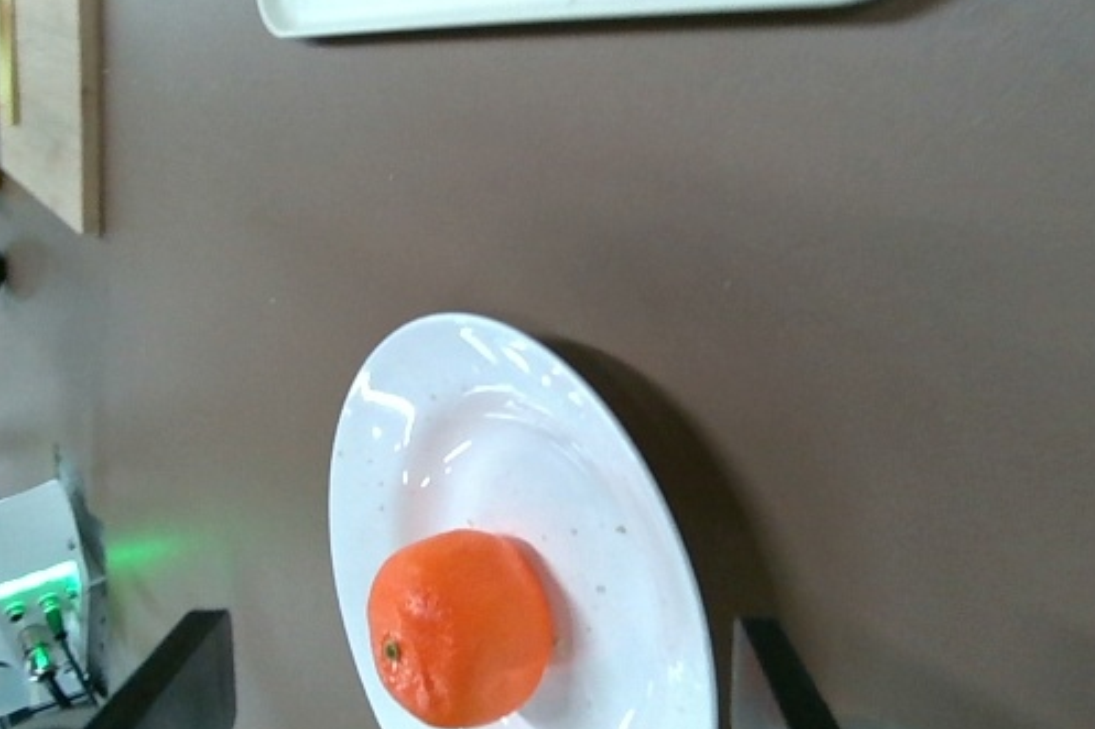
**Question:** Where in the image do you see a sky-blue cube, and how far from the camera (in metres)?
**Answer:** no sky-blue cube in view

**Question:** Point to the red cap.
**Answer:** red cap not visible

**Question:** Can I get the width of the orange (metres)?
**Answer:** 0.072

